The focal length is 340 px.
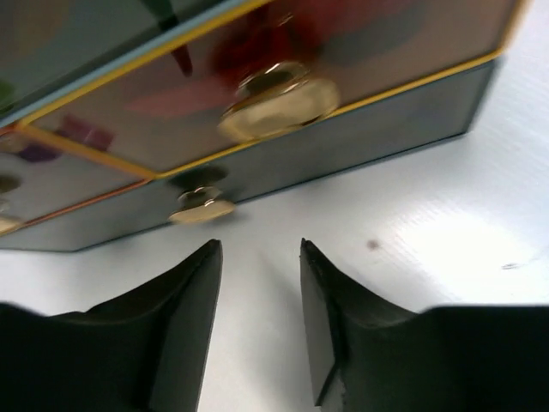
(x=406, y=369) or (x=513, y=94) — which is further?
(x=513, y=94)

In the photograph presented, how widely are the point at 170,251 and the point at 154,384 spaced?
210mm

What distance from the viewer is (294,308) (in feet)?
0.729

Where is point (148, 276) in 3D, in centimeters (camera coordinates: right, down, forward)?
(-10.2, 5.3, 27.1)

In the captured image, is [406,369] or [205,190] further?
[205,190]

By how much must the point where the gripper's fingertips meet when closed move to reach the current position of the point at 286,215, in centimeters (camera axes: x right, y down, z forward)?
(1.4, -1.3, 8.7)

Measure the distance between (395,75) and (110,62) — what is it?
9.8cm

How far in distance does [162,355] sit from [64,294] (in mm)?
292

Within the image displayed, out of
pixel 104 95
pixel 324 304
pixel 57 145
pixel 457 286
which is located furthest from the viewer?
pixel 457 286

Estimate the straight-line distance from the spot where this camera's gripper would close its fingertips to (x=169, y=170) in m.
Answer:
0.062

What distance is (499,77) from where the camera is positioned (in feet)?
0.656

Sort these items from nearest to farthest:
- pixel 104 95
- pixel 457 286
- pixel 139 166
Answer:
pixel 104 95, pixel 139 166, pixel 457 286

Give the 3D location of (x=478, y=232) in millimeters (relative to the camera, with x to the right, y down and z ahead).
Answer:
(116, 12, 190)

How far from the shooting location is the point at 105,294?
0.934 ft

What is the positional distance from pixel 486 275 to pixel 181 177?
17.6 cm

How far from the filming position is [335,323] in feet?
0.225

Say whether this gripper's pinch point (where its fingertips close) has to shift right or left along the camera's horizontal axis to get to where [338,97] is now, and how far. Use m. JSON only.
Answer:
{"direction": "right", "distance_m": 0.032}

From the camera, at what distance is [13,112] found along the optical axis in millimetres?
105

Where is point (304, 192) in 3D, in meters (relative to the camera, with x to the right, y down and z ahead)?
(0.020, -0.013, 0.234)

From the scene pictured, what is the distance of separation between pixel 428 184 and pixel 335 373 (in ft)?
0.554

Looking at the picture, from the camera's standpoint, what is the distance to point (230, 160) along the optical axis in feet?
0.562

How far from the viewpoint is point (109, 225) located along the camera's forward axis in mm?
238

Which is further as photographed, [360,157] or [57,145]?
[360,157]

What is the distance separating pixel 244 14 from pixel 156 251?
22.2 cm

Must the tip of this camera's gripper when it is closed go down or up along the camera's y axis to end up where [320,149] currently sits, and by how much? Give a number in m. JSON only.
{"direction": "up", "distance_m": 0.050}

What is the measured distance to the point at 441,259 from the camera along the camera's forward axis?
19.5 centimetres

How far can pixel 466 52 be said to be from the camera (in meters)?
0.119
